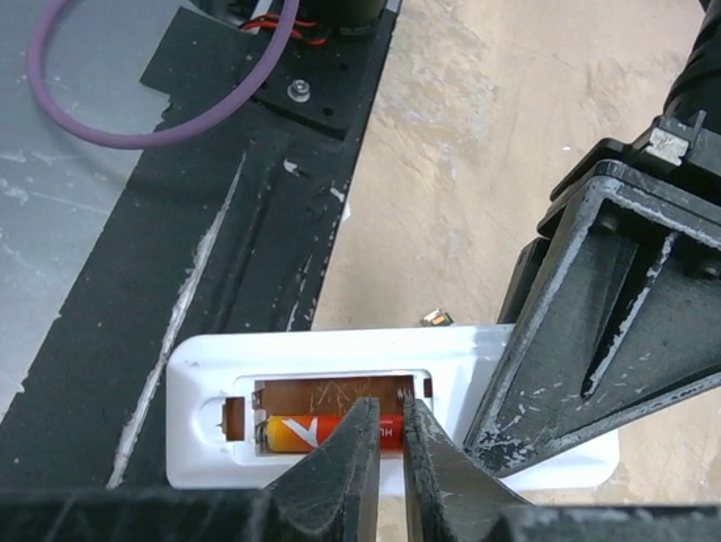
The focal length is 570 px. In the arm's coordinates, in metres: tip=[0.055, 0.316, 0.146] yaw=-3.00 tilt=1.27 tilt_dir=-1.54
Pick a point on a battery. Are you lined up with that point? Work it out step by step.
Battery: at (289, 435)
Spot straight below the gripper: (298, 482)
Offset right in the picture ≈ -0.023 m
Offset up in the picture ≈ -0.003 m
Picture right, in the arm's axes = (cos(yaw), sin(yaw)) = (cos(-3.00), sin(-3.00)) = (-0.990, -0.141)
Picture up, in the arm's axes = (-sin(yaw), cos(yaw)) = (0.141, -0.990)
Move = offset right × picture right + offset up × picture up = -0.023 × (-0.990, -0.141) + (-0.003) × (0.141, -0.990) = (0.022, 0.006) m
Target = tip + move = (0.055, 0.316) + (0.022, 0.006) = (0.077, 0.322) m
Length of the move = √(0.022² + 0.006²) = 0.023 m
Lined up (within 0.02 m)? 0.023 ≥ 0.02, so no
